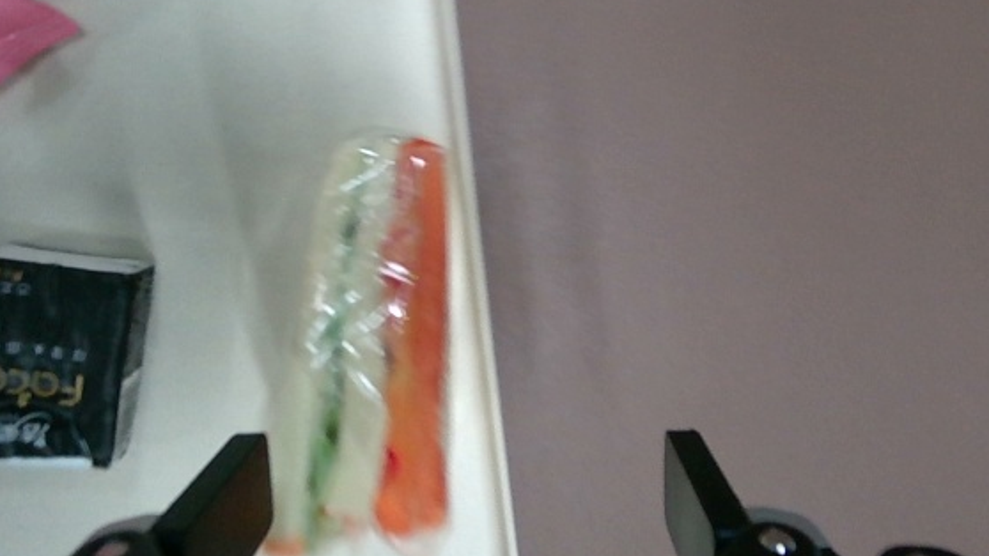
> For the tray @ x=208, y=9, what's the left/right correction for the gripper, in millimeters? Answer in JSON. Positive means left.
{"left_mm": 106}
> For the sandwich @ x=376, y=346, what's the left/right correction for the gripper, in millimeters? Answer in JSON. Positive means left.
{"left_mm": 41}
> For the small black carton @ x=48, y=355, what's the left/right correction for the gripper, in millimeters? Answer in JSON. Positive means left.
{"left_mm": 148}
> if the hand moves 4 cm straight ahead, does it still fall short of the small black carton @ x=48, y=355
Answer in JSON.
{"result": true}
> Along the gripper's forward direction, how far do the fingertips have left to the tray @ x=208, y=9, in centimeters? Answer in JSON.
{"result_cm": 11.4}
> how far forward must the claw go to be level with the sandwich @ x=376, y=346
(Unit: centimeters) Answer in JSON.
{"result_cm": 9.2}
